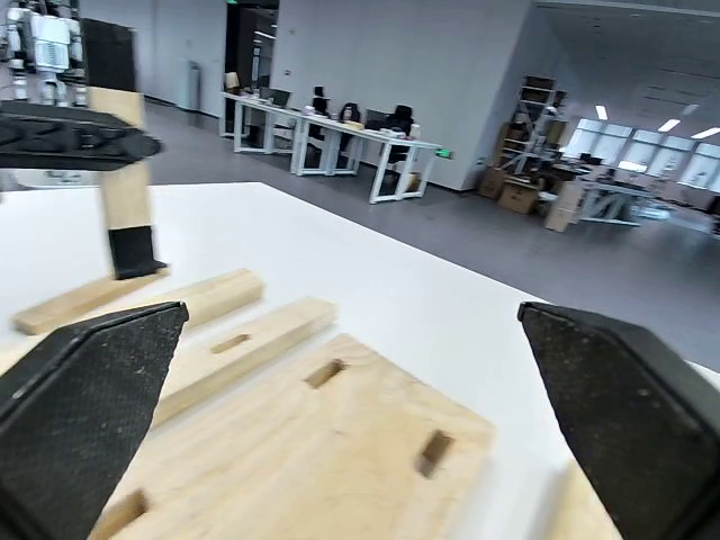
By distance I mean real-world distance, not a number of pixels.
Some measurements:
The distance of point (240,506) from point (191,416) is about 3.3 inches.
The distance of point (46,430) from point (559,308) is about 4.0 inches.
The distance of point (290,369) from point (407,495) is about 4.1 inches.
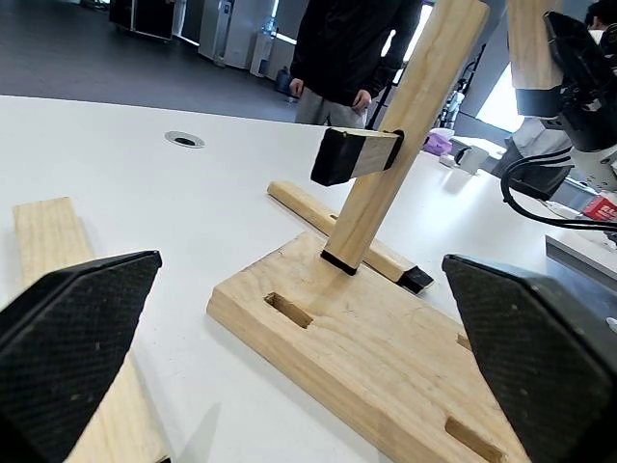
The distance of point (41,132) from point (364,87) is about 53.4 inches.
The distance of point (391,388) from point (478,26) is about 9.7 inches.
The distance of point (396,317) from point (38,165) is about 14.4 inches.
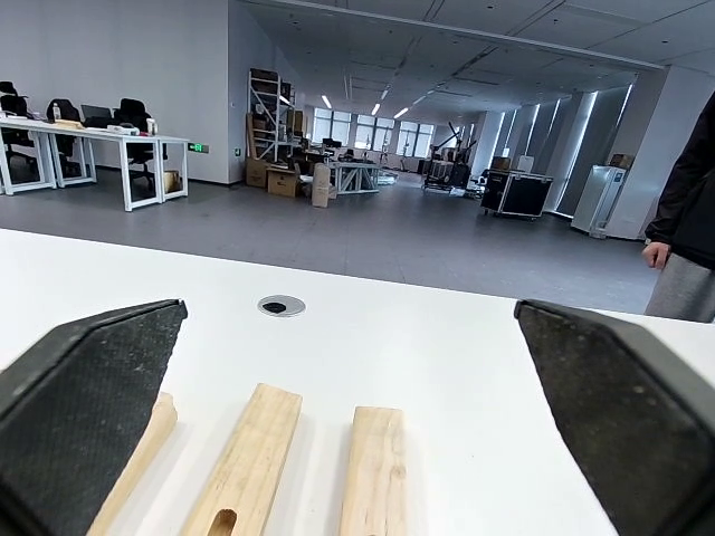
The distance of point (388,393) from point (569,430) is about 9.2 inches.
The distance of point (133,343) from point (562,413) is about 3.8 inches.
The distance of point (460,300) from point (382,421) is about 12.5 inches.
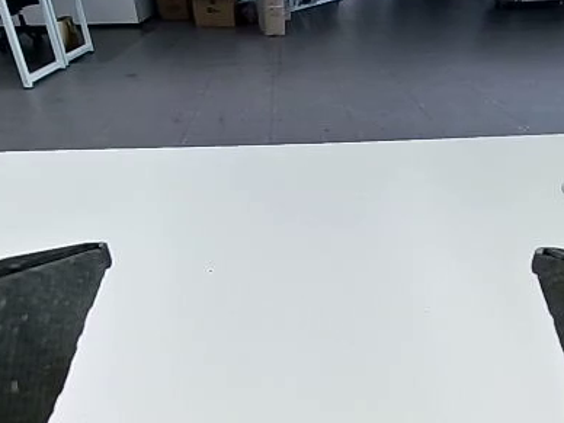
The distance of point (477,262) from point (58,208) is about 13.5 inches.
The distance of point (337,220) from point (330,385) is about 6.3 inches.
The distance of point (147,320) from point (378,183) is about 9.2 inches.
